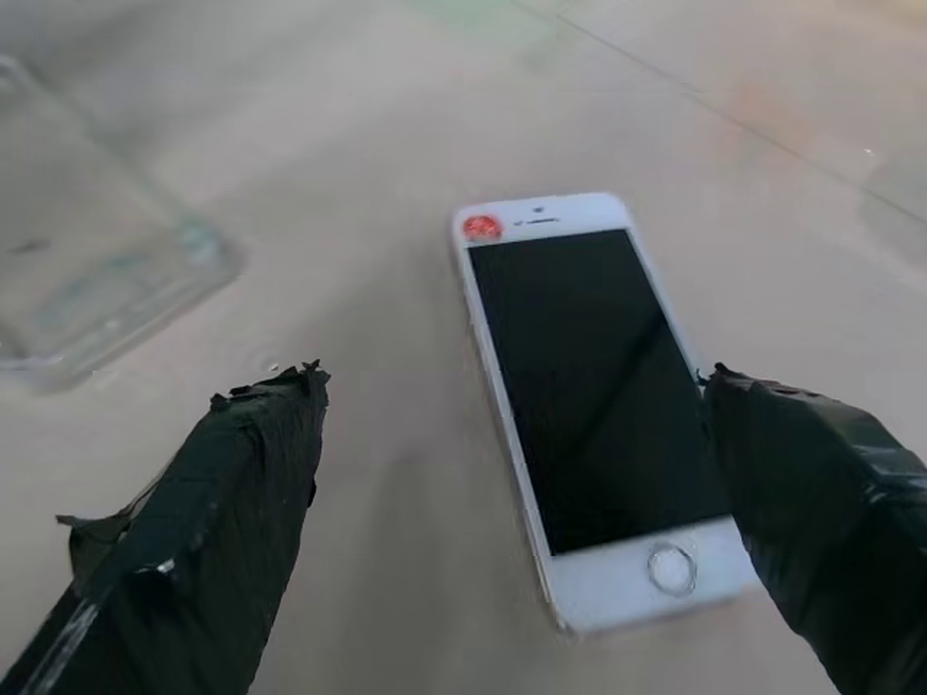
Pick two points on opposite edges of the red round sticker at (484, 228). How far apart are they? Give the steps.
Real size ~ 1.1 cm
Endpoints: (464, 228), (501, 228)
Apparent size = 501 - 464 = 37 px
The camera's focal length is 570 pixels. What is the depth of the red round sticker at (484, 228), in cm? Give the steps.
Distance from the camera = focal length * real size / apparent size = 570 * 1.1 / 37 = 16.9 cm
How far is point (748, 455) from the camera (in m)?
0.085
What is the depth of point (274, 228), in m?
0.169
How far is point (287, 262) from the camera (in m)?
0.163
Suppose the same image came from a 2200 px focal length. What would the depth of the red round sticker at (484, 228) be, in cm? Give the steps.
Distance from the camera = focal length * real size / apparent size = 2200 * 1.1 / 37 = 65.4 cm
